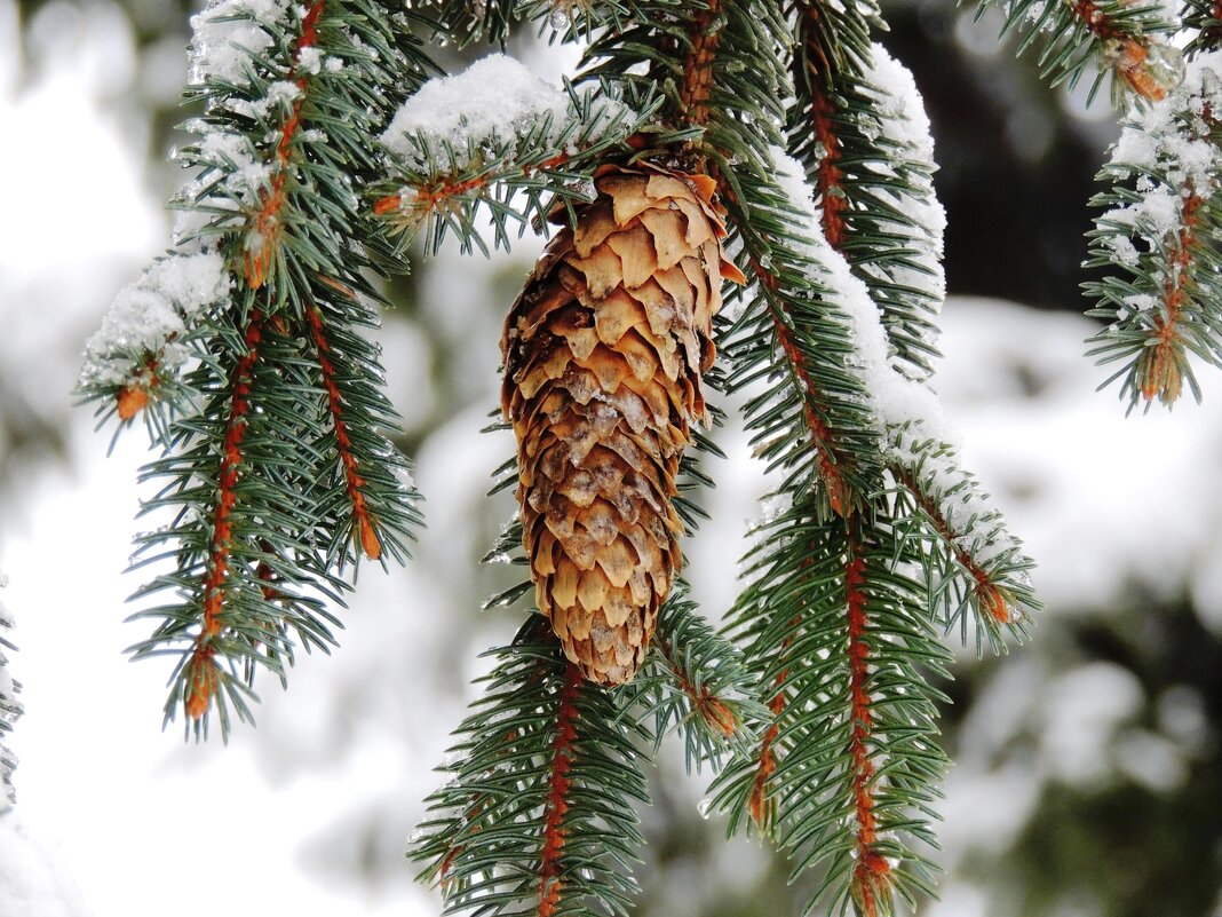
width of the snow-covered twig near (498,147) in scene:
1.3 inches
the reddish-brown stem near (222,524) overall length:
3.3 inches
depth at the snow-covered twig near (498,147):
10.7 inches
